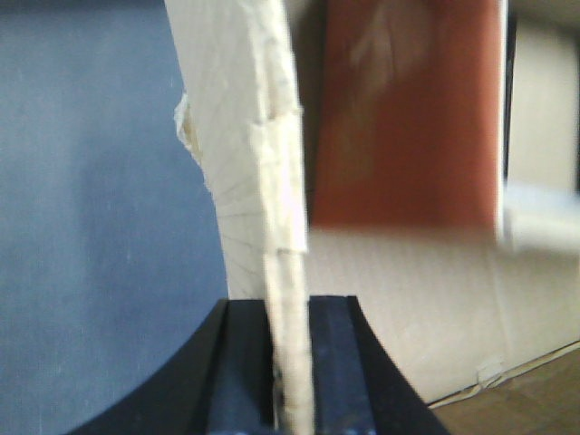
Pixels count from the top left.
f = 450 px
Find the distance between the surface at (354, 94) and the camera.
about 0.25 meters
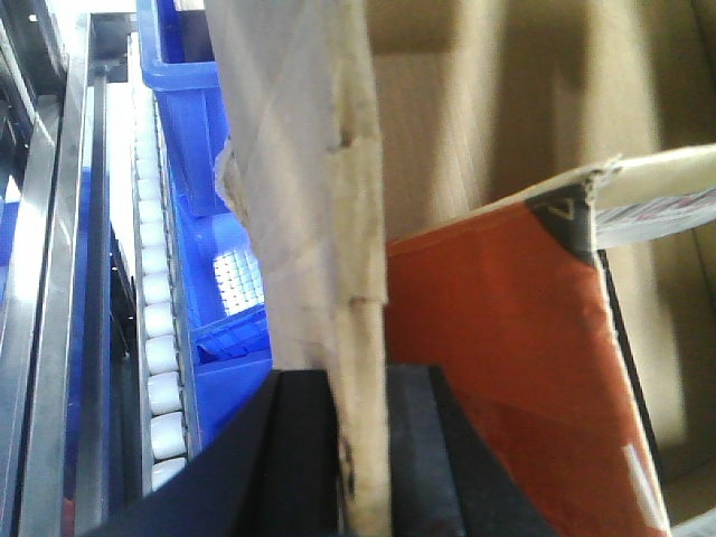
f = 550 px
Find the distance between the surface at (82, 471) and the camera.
about 0.39 meters
